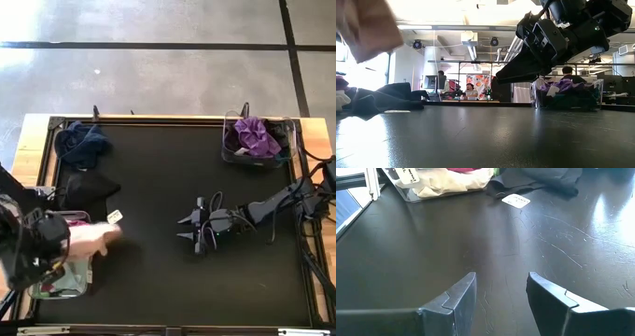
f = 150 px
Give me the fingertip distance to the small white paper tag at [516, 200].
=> About 23.7 cm
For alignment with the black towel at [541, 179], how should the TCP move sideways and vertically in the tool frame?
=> 10.6 cm right, 8.9 cm up
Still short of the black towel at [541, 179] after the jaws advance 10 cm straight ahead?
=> Yep
